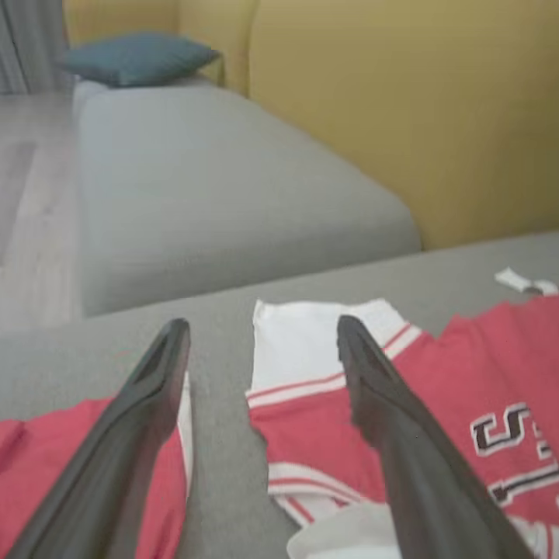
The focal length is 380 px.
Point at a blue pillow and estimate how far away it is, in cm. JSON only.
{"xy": [137, 57], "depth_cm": 133.2}
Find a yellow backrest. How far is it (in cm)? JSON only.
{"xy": [446, 116], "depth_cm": 61.5}
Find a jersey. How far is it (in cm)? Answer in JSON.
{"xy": [539, 373], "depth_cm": 29.2}
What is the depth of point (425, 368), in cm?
29.2
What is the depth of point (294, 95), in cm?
108.1
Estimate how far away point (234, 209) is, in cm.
58.2
